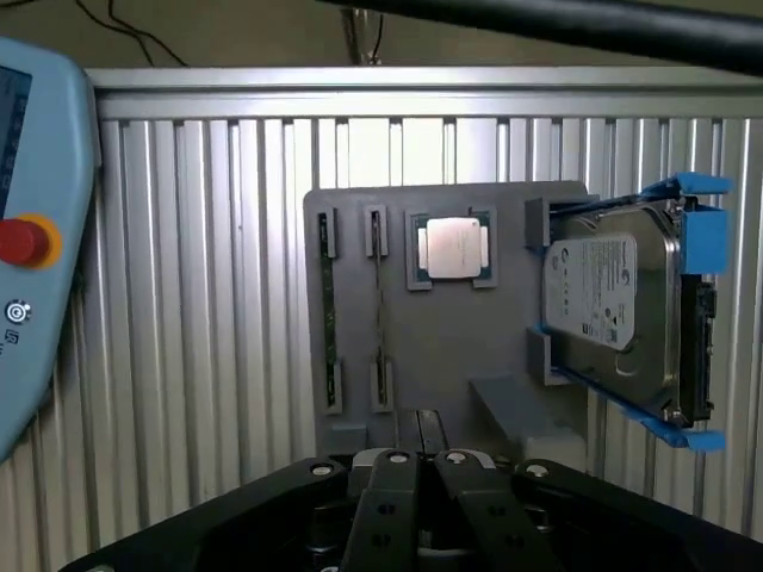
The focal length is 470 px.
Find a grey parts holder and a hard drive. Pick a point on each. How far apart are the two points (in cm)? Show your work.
Grey parts holder: at (396, 346), depth ≈ 34.8 cm
Hard drive: at (626, 316), depth ≈ 23.2 cm
Offset across the image ≈ 11.4 cm
Depth offset = 34.8 − 23.2 = 11.6 cm
Straight-line distance = √(offset across the image² + depth offset²) = √(11.4² + 11.6²) = 16.3 cm
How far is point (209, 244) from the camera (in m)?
0.351
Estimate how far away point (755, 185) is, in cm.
35.1
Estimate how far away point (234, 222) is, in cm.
35.1
